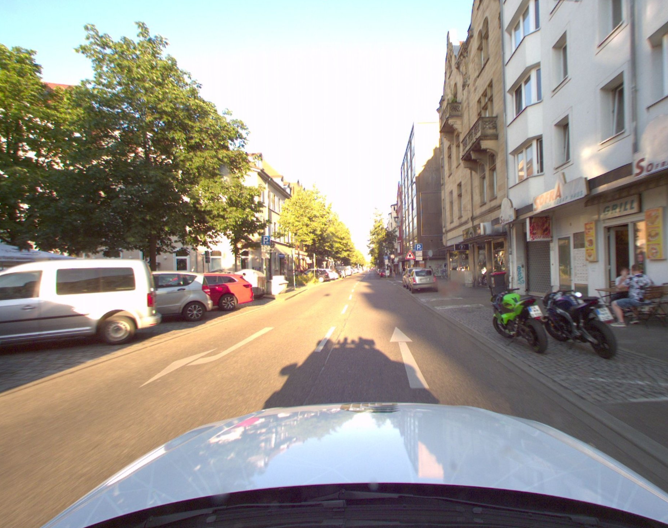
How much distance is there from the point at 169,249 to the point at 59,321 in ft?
40.9

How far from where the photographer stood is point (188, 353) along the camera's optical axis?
272 inches

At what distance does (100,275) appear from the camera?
309 inches

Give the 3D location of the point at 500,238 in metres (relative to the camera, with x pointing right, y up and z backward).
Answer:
(8.95, 1.34, -18.06)

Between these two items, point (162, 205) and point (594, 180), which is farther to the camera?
point (162, 205)

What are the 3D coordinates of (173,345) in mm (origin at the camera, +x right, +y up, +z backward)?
(-3433, -1736, -7933)

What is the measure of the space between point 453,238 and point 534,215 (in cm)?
1468

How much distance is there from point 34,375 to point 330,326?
591 cm

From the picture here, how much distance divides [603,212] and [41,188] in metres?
19.3

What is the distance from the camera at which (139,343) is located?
8.04 m

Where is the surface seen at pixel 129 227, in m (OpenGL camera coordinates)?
(-7.63, 1.33, -14.08)

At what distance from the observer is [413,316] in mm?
11418

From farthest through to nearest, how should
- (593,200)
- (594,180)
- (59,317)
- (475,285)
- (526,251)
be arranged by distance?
(475,285) → (526,251) → (593,200) → (594,180) → (59,317)

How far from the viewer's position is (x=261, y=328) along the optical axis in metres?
9.74

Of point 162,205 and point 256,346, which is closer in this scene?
point 256,346

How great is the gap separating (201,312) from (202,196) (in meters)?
5.44

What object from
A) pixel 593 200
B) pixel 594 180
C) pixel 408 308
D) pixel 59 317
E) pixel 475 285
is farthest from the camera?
pixel 475 285

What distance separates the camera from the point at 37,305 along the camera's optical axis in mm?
7269

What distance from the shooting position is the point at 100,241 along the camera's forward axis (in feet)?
42.8

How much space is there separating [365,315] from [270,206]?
121ft

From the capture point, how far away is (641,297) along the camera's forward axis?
6.92 metres

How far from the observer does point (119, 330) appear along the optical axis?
7.94m
